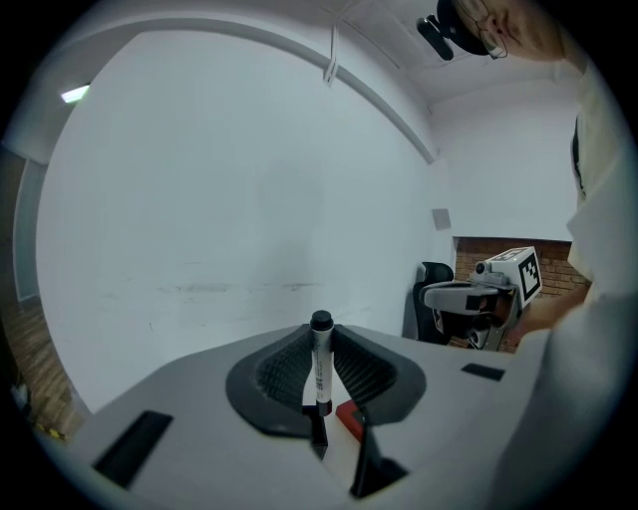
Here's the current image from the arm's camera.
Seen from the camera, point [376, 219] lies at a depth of 27.1 inches.
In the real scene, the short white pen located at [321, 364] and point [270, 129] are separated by 23.1 inches, point to point.
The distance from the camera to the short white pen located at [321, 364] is 4.4 inches.
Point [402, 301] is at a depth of 35.0 inches.
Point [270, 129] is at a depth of 15.4 inches.
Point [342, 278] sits 23.4 inches from the camera.
